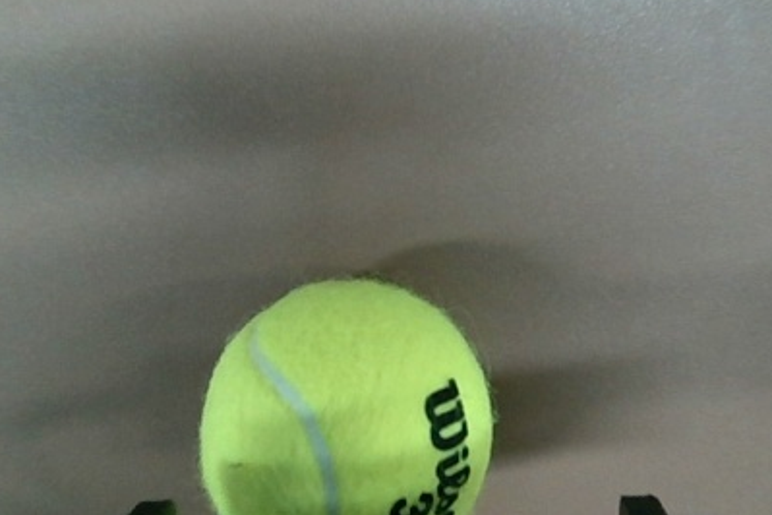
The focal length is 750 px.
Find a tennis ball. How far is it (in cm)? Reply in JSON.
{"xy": [349, 407], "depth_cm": 14.6}
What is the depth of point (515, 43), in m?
0.18
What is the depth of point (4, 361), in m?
0.20
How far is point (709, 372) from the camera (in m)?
0.21
